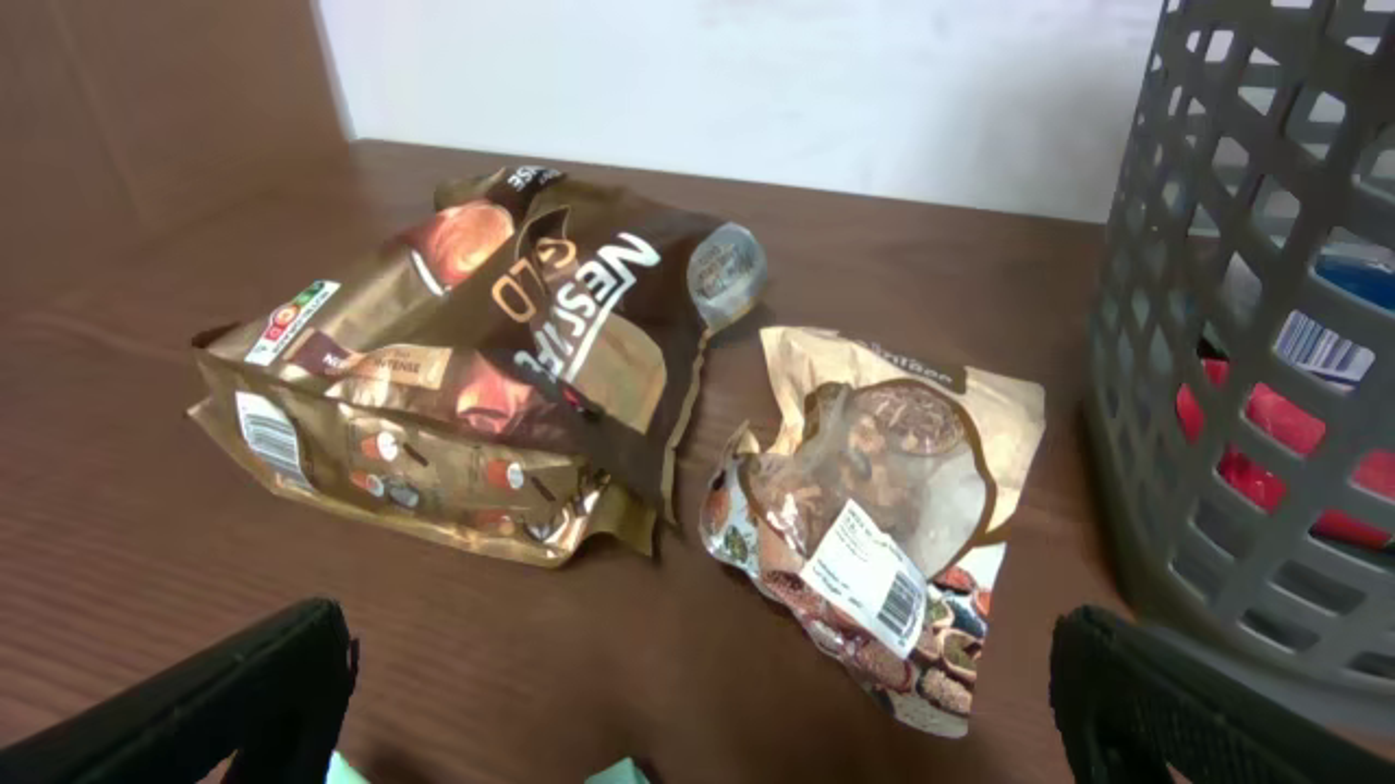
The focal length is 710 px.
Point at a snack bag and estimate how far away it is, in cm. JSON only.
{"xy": [855, 515], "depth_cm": 27.7}
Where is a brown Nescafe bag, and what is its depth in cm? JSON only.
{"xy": [432, 395], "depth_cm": 27.1}
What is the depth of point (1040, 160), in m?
0.536
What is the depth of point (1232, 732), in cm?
6.3
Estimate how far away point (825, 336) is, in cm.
34.9
